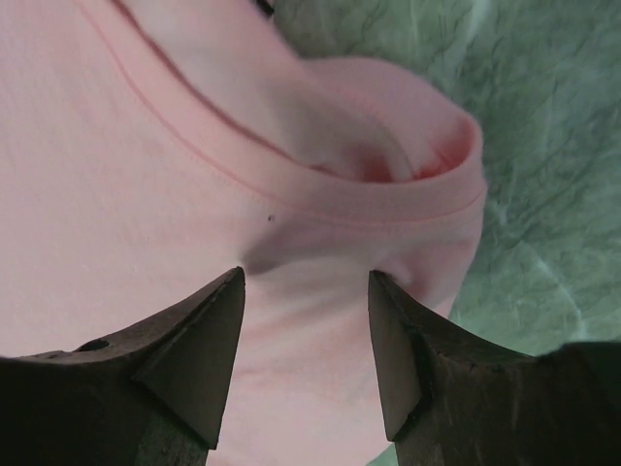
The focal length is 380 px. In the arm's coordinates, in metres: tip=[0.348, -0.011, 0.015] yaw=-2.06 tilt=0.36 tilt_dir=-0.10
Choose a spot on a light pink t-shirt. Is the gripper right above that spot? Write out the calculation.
Light pink t-shirt: pixel (141, 186)
Spot straight below the gripper: (304, 278)
Gap right in the image: about -0.061 m
Gap up in the image: about 0.034 m
Image right, in the arm's axes = (cos(yaw), sin(yaw)) = (cos(-2.06), sin(-2.06)) = (-0.470, -0.883)
Image up, in the arm's axes = (-sin(yaw), cos(yaw)) = (0.883, -0.470)
Move = gap right * image right + gap up * image up = -0.061 * (-0.470, -0.883) + 0.034 * (0.883, -0.470) = (0.059, 0.038) m
New position = tip + move = (0.348, -0.011) + (0.059, 0.038) = (0.407, 0.027) m
Distance to move = sqrt(0.059^2 + 0.038^2) = 0.070 m
Lined up (within 0.02 m)? 0.070 >= 0.02, so no
